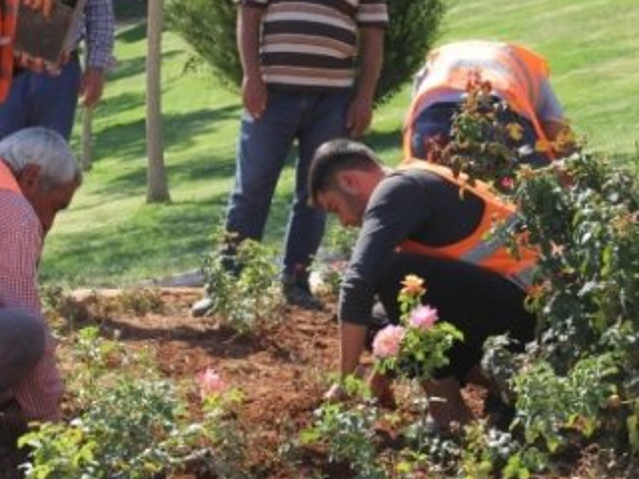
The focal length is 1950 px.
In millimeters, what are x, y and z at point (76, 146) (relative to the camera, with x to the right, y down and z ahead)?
(-2786, -1064, 22319)

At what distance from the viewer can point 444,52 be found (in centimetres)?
689

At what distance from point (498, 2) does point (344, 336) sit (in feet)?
74.1

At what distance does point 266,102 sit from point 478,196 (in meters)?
2.89

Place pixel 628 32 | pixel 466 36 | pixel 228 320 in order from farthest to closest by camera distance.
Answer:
1. pixel 466 36
2. pixel 628 32
3. pixel 228 320

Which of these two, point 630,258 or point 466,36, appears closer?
point 630,258

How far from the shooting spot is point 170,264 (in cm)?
1126

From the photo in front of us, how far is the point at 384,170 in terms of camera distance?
19.4 feet

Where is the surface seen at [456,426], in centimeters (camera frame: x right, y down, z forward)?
(34, 47, 495)

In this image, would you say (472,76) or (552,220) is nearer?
(552,220)

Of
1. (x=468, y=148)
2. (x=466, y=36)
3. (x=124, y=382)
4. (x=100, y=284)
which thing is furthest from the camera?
(x=466, y=36)

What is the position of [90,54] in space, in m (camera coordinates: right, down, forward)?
(-0.96, -0.77, 8.12)

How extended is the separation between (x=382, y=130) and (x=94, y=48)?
9.58 meters

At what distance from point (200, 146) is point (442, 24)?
4148mm

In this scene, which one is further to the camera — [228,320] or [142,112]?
[142,112]

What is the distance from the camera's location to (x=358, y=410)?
4.53m

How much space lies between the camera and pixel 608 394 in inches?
182

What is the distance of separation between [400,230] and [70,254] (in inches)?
309

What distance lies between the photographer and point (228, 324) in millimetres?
7372

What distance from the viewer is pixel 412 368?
4.90m

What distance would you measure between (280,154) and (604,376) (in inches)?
152

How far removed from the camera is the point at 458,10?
2802cm

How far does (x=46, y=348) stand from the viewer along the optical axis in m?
5.17
